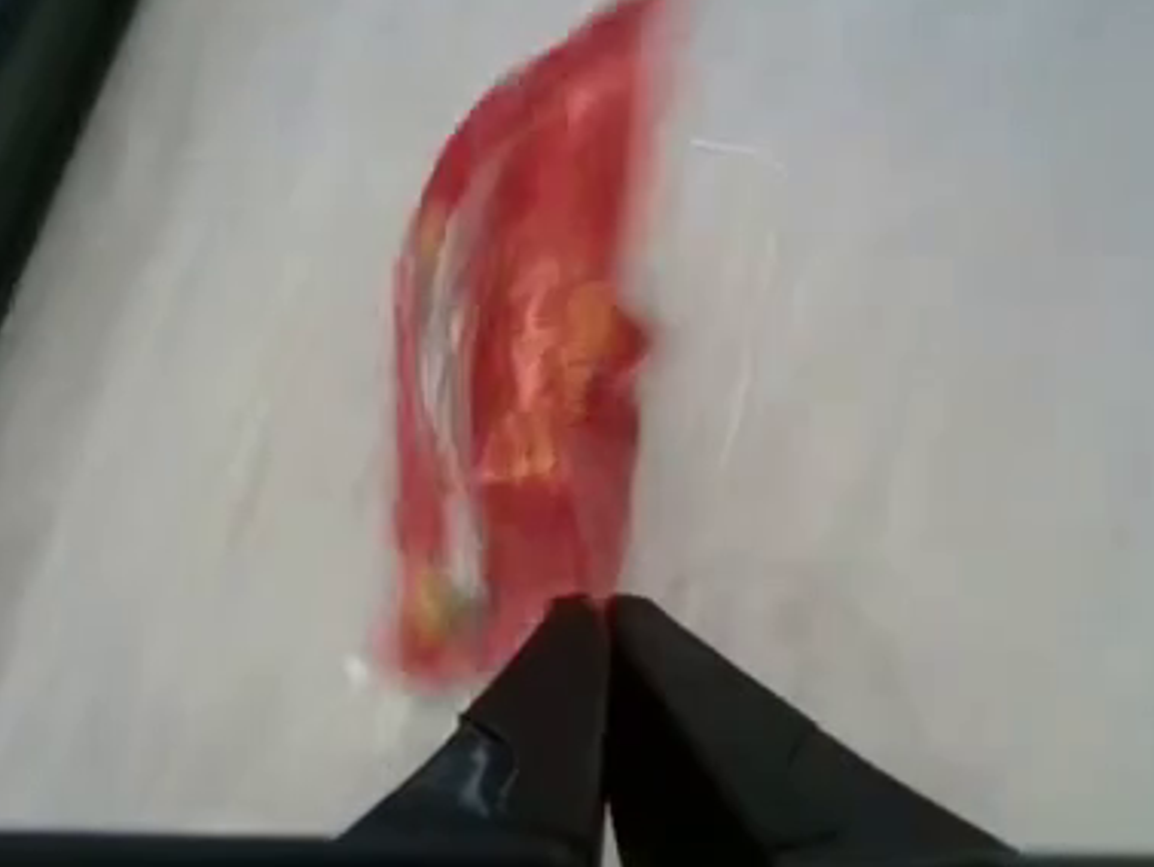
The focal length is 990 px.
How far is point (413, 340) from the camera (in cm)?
16.7
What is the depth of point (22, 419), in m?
0.178
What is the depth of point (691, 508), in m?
0.159
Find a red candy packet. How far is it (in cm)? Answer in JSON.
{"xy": [547, 514], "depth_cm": 14.8}
